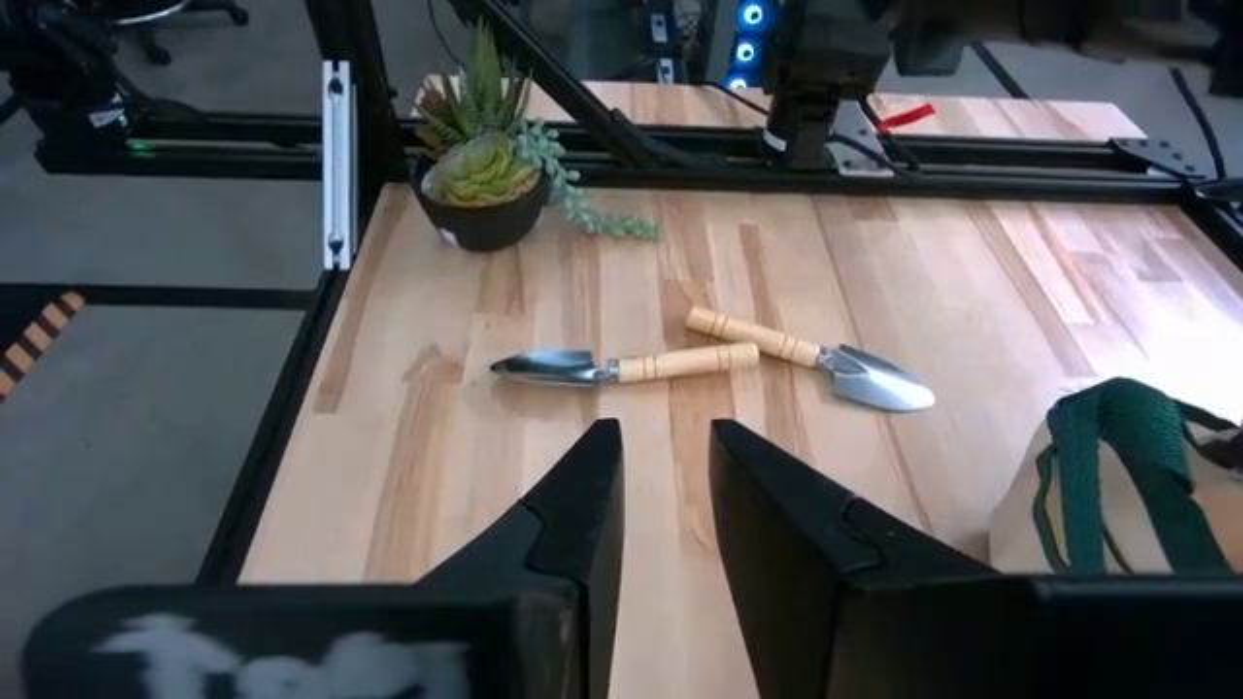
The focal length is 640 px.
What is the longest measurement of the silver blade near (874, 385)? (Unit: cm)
around 8 centimetres
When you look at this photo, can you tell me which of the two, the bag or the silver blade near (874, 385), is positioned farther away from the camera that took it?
the silver blade
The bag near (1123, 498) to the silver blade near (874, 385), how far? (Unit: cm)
around 19 centimetres
